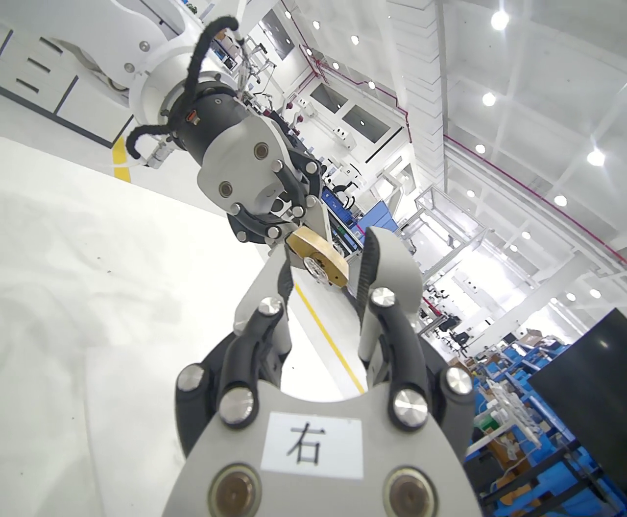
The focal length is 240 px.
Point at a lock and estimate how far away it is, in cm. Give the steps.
Location: (317, 253)
Opposite edges: (296, 230), (344, 286)
Apparent span = sqrt((344 - 296)**2 + (286 - 230)**2) = 74 px
Physical span ~ 4.7 cm
Distance from the camera = focal length * physical span / apparent span = 240 * 4.7 / 74 = 15.2 cm
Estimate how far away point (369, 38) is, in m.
4.605
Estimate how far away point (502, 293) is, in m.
5.030
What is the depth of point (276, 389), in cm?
6.3
